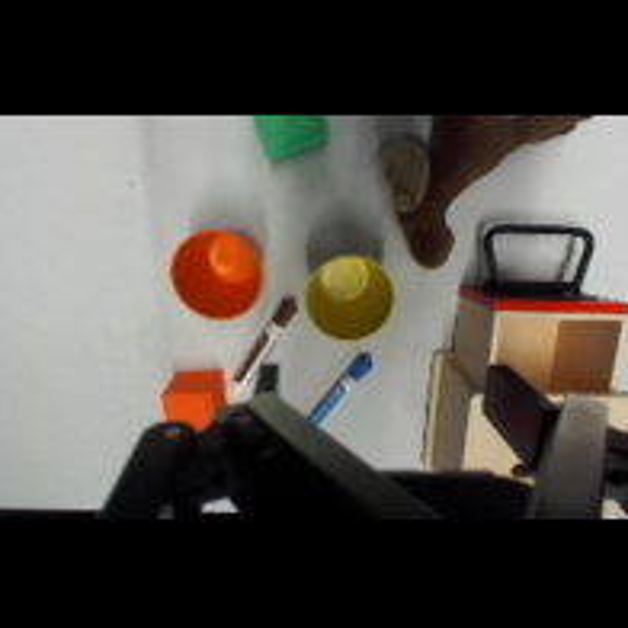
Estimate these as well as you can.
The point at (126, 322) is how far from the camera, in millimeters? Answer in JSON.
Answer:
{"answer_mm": 434}
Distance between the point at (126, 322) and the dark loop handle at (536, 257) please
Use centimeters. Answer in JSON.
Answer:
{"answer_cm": 45.0}
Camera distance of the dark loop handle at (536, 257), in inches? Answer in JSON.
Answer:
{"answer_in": 16.2}
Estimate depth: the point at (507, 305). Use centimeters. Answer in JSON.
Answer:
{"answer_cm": 33.7}
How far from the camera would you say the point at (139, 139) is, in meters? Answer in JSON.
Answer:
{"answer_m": 0.373}
